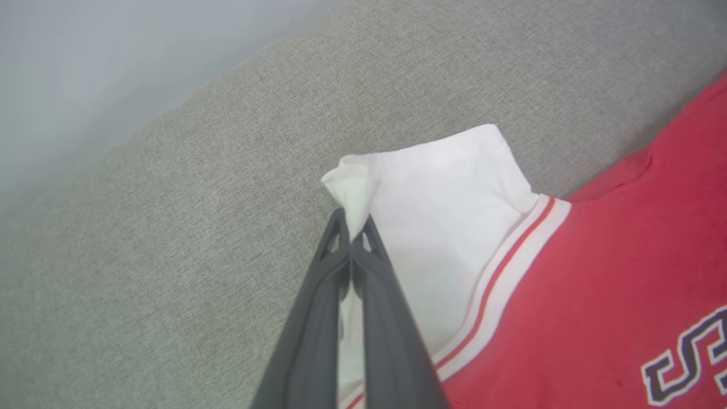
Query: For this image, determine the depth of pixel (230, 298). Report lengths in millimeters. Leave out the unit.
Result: 162
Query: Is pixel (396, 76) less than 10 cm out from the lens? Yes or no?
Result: No.
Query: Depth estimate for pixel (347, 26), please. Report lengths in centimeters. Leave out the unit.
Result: 22.4
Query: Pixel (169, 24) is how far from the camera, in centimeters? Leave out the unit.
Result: 30.3
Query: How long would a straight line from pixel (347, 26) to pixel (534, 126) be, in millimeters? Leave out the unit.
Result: 163
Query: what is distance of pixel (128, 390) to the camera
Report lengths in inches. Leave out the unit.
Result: 5.9
